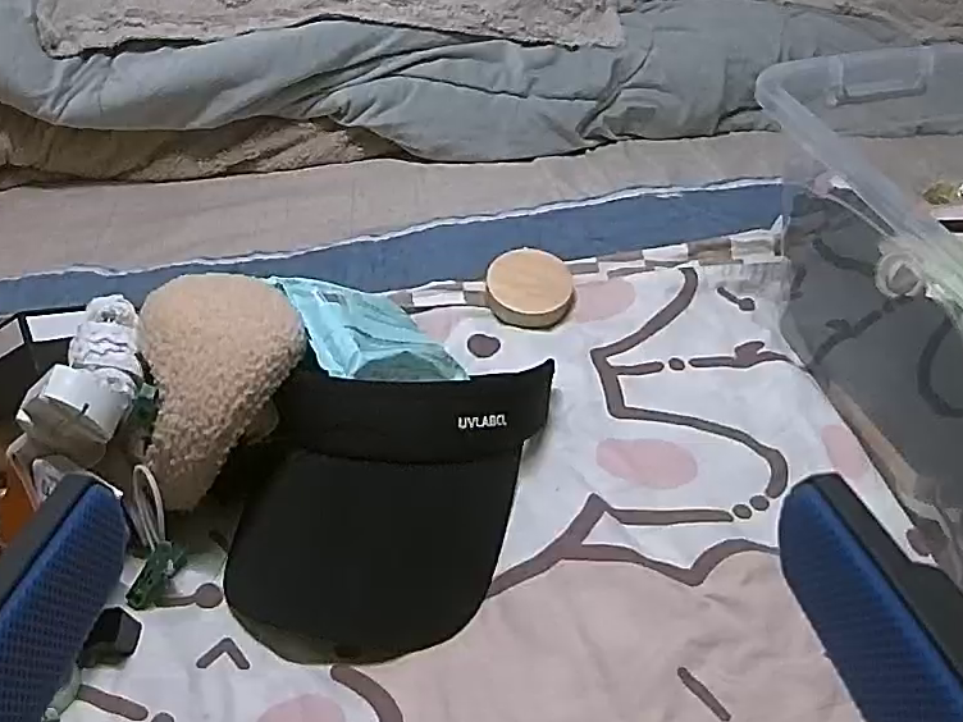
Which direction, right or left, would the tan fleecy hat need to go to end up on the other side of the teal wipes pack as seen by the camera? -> Right.
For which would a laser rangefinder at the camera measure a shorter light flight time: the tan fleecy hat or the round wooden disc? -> The tan fleecy hat.
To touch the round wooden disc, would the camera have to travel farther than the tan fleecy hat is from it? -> Yes.
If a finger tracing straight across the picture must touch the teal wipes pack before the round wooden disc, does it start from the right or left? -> Left.
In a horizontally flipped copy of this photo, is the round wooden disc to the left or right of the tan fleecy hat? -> Left.
